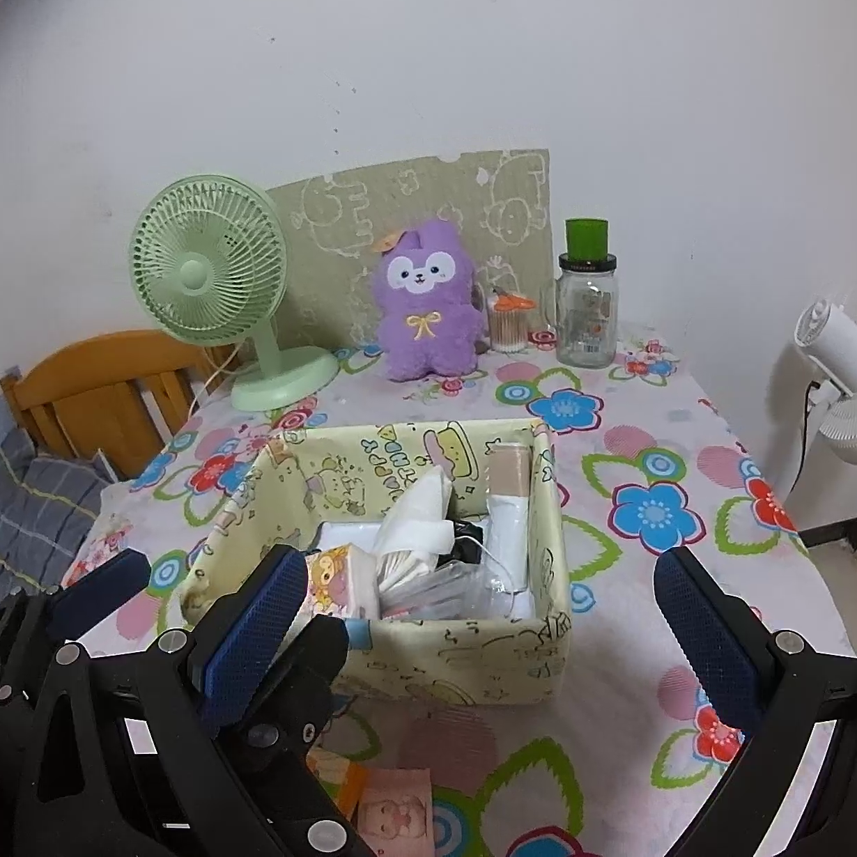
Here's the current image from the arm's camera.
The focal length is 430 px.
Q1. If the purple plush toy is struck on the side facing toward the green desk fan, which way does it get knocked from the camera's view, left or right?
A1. right

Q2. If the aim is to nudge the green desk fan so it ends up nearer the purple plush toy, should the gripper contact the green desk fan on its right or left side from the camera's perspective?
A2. left

